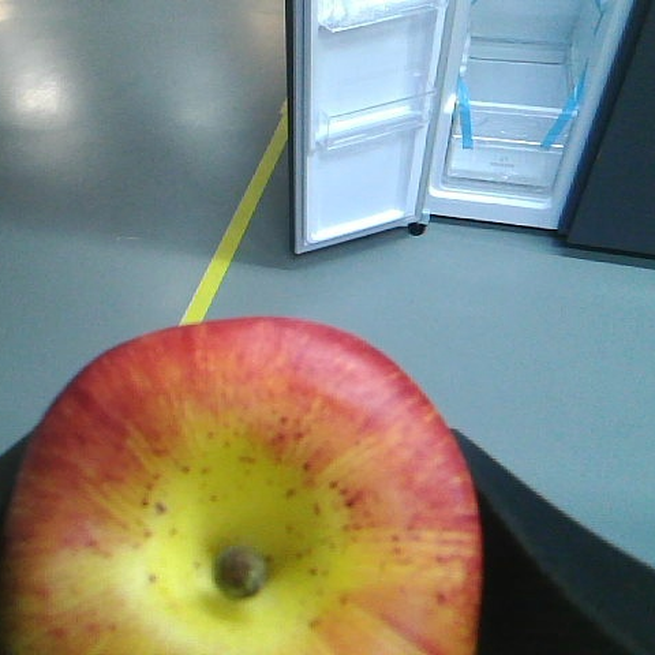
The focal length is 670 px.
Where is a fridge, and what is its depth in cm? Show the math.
Pixel: (445, 108)
Edge pixels: (289, 126), (595, 126)
Span in pixels = 595 - 289 = 306 px
True span ≈ 75.4 cm
Depth = focal length × true span / span in pixels = 670 × 75.4 / 306 = 165.1 cm
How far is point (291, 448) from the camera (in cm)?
8.7
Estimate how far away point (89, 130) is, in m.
2.458
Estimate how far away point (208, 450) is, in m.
0.087
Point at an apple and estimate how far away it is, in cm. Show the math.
Pixel: (242, 485)
Edge pixels: (15, 486), (472, 486)
Span in pixels = 472 - 15 = 457 px
True span ≈ 5.9 cm
Depth = focal length × true span / span in pixels = 670 × 5.9 / 457 = 8.6 cm
